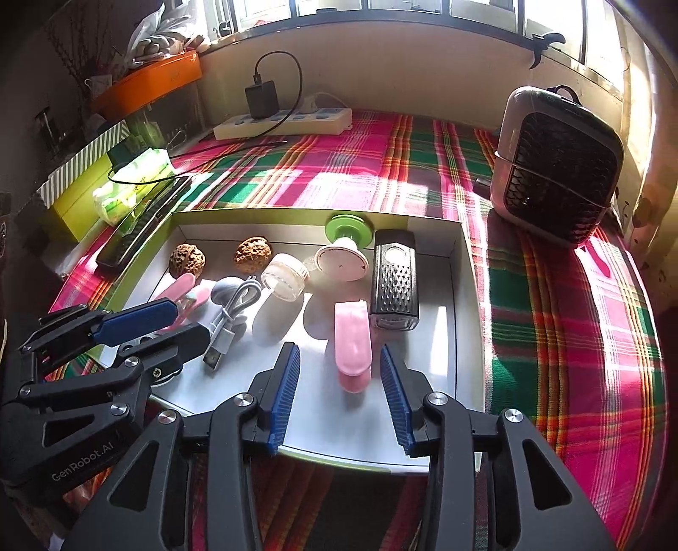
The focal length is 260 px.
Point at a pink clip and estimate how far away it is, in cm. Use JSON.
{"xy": [351, 341], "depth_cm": 12.6}
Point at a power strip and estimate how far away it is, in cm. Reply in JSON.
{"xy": [333, 121], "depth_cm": 33.1}
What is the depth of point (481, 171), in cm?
26.9
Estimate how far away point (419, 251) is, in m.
0.182
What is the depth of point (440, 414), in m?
0.070
